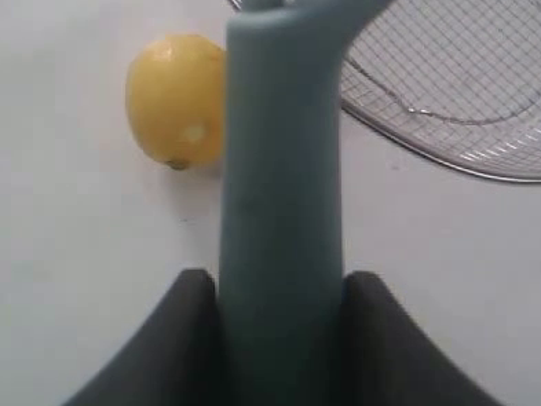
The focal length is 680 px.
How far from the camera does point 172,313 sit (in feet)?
0.33

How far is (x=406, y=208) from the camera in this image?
0.35 metres

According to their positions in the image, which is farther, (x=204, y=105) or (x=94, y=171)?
(x=94, y=171)

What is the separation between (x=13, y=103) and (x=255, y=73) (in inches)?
10.75

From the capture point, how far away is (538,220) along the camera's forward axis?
34.9 centimetres

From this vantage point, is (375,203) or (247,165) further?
(375,203)

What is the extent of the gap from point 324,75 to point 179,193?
0.24 metres

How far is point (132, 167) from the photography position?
1.126ft

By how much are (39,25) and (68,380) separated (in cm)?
18.2

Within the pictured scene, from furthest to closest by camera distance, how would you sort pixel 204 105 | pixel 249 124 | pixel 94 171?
pixel 94 171 → pixel 204 105 → pixel 249 124

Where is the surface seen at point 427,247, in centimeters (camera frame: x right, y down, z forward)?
(7.8, 2.2, 34.3)

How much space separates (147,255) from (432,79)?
0.571 feet

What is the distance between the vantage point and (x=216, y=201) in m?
0.34

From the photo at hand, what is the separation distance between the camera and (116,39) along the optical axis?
0.36 m

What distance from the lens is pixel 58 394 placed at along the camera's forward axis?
0.32 meters

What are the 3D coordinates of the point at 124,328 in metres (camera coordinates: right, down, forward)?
(-0.068, 0.058, 0.326)

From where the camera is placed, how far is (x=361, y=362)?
0.322 ft

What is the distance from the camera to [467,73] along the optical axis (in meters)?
0.36

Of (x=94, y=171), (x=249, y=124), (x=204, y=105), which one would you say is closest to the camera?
(x=249, y=124)

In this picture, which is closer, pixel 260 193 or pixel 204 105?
pixel 260 193

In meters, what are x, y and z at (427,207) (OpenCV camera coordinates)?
(0.080, 0.002, 0.347)

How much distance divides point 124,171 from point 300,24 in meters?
0.25
